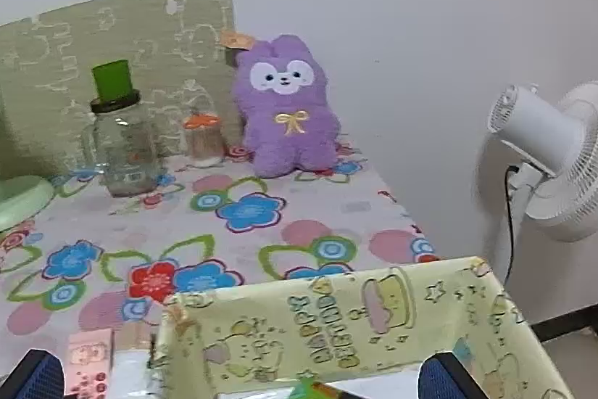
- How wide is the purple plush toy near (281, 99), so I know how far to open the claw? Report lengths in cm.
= 12
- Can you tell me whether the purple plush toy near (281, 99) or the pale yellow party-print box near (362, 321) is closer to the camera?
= pale yellow party-print box
